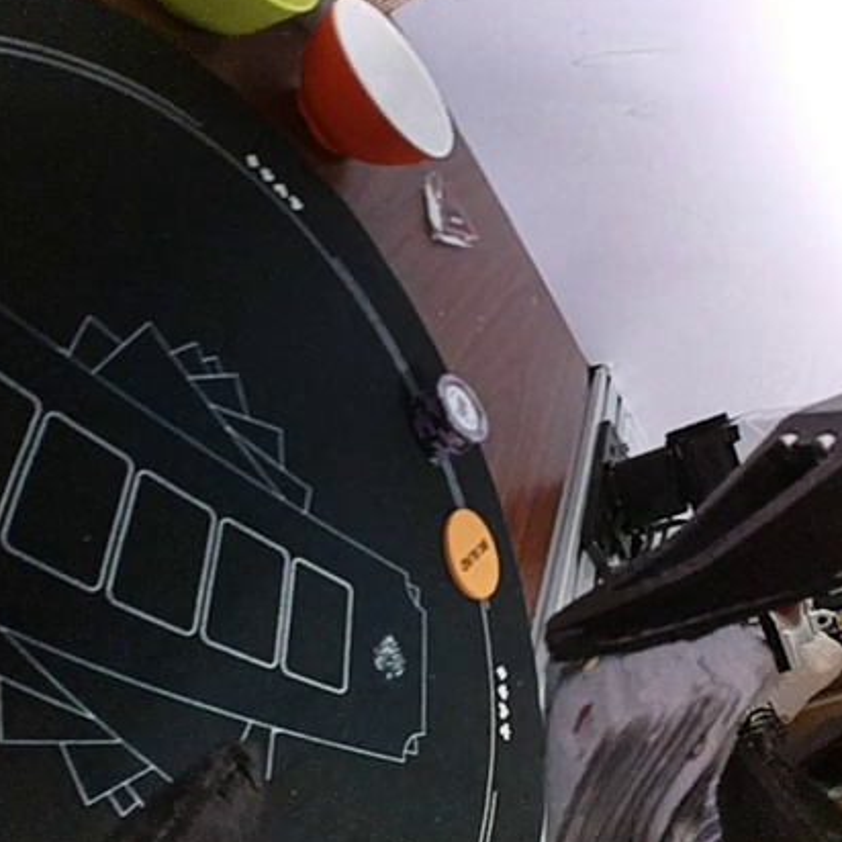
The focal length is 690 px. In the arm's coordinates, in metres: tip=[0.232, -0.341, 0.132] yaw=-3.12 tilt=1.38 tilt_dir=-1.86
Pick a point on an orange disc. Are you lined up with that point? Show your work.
Orange disc: pixel (471, 544)
Spot straight below the gripper: (493, 782)
Gap right in the picture ~ 0.158 m, ignoring height (the point only appears left of the landing spot because of the viewpoint)
Gap up in the picture ~ 0.182 m
Picture right, in the arm's axes = (cos(yaw), sin(yaw)) = (cos(-3.12), sin(-3.12)) = (-1.000, -0.022)
Picture up, in the arm's axes = (-sin(yaw), cos(yaw)) = (0.022, -1.000)
Move = gap right * picture right + gap up * picture up = 0.158 * (-1.000, -0.022) + 0.182 * (0.022, -1.000) = (-0.154, -0.185) m
Goal = tip + move = (0.232, -0.341) + (-0.154, -0.185) = (0.078, -0.526) m
Distance to move = sqrt((-0.154)**2 + (-0.185)**2) = 0.241 m
Lined up (within 0.02 m)? 0.241 >= 0.02, so no
